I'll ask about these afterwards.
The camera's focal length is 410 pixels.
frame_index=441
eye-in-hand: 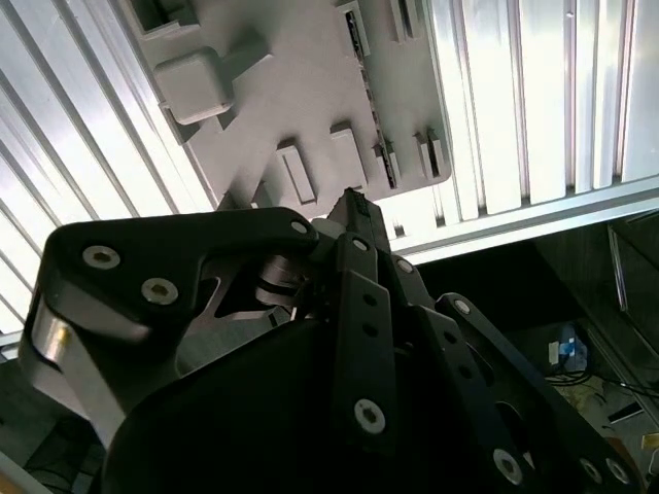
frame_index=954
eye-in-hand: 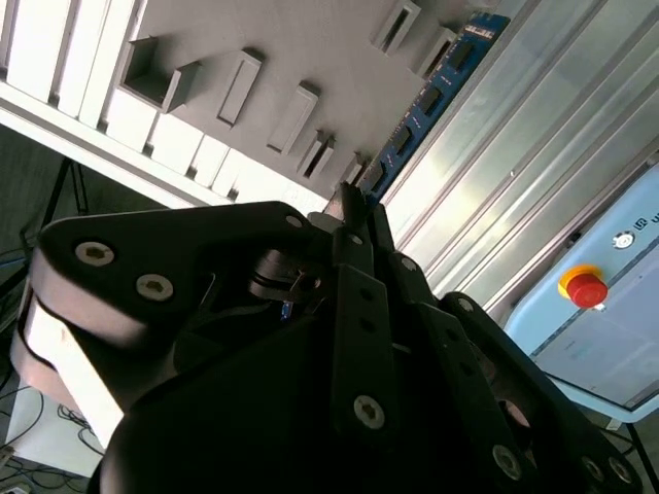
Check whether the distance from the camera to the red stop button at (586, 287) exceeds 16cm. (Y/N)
Y.
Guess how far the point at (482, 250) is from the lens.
Around 38cm.
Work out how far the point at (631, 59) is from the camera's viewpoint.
30cm or so.
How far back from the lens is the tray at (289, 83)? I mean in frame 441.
It's about 32cm away.
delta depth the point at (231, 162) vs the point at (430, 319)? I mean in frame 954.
It's 25cm deeper.
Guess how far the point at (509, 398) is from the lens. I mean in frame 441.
I'd say 10cm.
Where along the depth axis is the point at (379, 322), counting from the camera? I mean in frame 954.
Maybe 9cm.
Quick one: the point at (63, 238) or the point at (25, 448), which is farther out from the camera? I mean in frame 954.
That would be the point at (25, 448).
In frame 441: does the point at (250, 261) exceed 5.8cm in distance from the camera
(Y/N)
Y.
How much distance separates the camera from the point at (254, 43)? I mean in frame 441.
I'd estimate 30cm.
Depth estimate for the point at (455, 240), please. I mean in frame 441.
Around 40cm.
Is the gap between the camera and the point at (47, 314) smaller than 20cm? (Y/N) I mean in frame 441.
Y.
